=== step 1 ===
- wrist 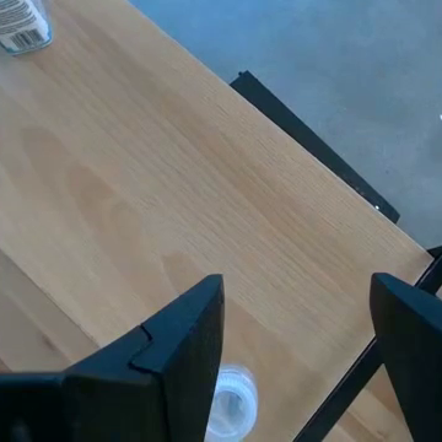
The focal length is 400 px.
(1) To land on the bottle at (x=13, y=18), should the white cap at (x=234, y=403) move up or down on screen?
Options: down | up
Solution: up
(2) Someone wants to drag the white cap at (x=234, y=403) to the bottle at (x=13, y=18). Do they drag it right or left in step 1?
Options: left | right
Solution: left
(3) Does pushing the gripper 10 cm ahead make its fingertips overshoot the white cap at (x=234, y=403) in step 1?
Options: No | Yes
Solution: Yes
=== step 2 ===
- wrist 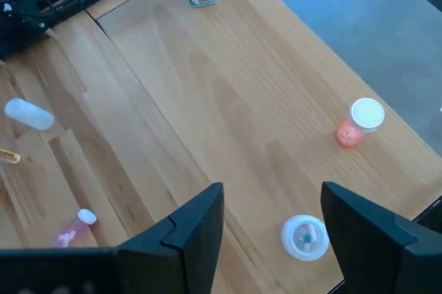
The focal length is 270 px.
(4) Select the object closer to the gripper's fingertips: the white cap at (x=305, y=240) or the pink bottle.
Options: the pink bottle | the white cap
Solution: the white cap
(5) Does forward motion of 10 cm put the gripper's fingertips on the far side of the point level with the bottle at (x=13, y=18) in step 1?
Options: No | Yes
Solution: No
